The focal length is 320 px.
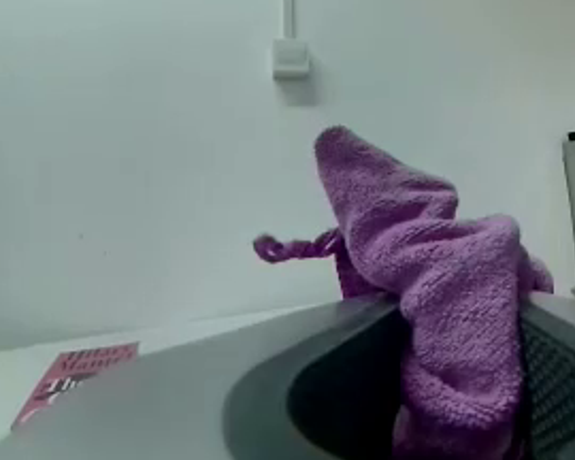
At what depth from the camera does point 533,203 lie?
855 millimetres

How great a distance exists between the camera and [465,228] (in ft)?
0.30

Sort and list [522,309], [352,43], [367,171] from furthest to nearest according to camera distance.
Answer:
[352,43] > [367,171] > [522,309]

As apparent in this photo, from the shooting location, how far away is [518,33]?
773 millimetres

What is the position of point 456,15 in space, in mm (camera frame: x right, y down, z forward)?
(473, -660, 746)

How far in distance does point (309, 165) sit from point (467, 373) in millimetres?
708

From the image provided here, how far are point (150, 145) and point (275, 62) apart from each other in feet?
1.07

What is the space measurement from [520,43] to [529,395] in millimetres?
1213

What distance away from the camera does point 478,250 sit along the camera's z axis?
3.44 inches

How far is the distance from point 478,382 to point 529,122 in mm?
1106

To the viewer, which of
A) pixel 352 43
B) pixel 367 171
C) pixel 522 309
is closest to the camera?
pixel 522 309

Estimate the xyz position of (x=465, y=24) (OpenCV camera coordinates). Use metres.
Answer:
(0.508, -0.640, 0.753)

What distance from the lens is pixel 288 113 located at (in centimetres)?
74.9

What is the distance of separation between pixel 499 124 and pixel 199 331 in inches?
38.60

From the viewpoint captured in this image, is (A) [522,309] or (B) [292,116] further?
(B) [292,116]

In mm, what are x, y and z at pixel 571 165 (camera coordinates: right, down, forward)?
(989, -184, 824)

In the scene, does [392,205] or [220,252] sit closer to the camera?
[392,205]

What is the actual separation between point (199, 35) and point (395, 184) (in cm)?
77.8

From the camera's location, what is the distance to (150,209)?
0.75m

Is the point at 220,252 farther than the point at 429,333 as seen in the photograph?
Yes

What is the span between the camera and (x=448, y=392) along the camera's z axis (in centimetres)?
9.3

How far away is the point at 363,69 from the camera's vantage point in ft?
2.46

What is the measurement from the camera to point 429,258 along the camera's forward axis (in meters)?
0.09
